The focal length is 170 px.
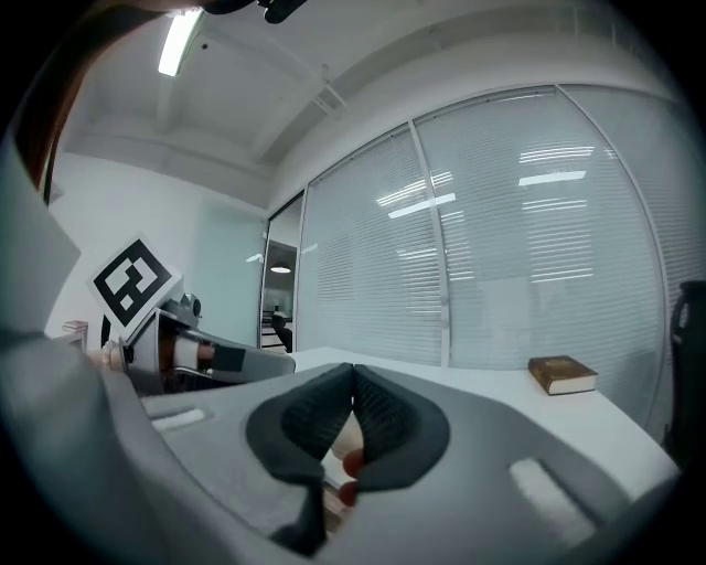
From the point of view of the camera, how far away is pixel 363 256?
3.036 ft

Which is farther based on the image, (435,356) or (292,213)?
(292,213)

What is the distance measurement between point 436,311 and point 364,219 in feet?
2.151

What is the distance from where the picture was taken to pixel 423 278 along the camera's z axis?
2.300 ft

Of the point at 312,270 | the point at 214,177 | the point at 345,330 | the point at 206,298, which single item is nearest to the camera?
the point at 345,330

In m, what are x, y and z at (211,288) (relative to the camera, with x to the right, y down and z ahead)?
(-1.438, 0.094, 1.373)

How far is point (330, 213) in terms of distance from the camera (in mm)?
1166

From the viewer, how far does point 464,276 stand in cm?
58.3

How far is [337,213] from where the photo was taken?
112.6 cm

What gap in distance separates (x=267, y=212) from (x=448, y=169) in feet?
6.800

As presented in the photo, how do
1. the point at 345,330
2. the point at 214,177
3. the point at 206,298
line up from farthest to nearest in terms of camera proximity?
the point at 214,177 → the point at 206,298 → the point at 345,330

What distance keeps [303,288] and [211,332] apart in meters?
1.160

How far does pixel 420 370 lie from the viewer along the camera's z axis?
54.9 cm

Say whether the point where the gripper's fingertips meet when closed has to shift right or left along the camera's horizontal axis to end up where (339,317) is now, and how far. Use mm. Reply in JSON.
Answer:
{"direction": "left", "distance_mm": 80}

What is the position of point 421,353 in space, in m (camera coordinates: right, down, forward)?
(0.288, 0.316, 0.644)

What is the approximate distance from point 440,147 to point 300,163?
59.91 inches

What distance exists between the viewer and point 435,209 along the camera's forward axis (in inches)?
27.34

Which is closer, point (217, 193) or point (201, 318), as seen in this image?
point (201, 318)

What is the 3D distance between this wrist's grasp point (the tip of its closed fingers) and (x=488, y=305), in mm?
645

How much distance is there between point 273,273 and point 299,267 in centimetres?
98.2

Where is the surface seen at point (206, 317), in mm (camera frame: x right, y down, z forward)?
(-1454, 376, 1306)

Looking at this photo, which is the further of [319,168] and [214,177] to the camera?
[214,177]

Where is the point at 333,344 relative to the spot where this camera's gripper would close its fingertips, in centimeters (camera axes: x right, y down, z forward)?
(-11.4, 33.7, 83.8)

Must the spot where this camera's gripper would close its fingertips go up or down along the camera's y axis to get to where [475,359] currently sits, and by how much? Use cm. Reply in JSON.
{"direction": "down", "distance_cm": 24.4}

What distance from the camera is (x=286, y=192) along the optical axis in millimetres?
1677

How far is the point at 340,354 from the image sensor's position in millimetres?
803

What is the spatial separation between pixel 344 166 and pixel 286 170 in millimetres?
1180
